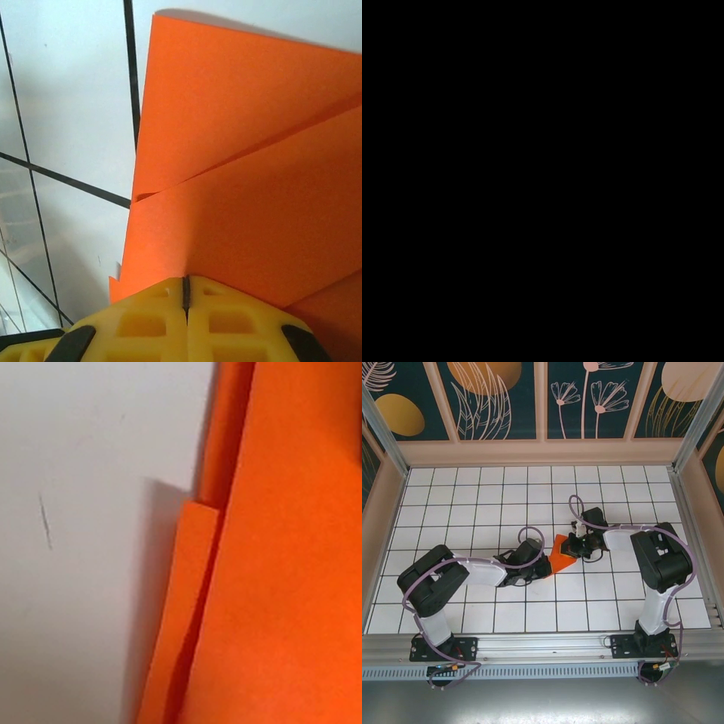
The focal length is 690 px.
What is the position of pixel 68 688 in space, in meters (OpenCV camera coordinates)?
(-0.014, 0.018, 0.083)

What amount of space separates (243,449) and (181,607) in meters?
0.024

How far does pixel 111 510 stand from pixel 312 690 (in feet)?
0.138

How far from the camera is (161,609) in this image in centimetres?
9.1

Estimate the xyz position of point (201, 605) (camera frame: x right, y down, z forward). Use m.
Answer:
(0.003, 0.009, 0.093)

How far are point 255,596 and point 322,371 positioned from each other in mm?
36

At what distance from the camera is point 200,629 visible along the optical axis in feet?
0.303

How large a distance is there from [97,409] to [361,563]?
49 mm

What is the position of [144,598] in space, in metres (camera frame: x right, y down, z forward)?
(-0.005, 0.007, 0.090)

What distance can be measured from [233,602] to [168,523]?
0.55 inches

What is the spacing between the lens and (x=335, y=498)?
107 mm

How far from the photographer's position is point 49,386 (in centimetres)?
8.5

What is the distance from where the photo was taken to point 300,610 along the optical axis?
10.2 centimetres

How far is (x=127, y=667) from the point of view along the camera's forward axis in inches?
3.45

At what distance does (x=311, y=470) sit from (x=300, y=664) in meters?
0.029

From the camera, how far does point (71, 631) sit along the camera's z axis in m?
0.084

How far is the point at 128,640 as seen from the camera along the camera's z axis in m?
0.088

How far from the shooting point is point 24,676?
0.080 metres
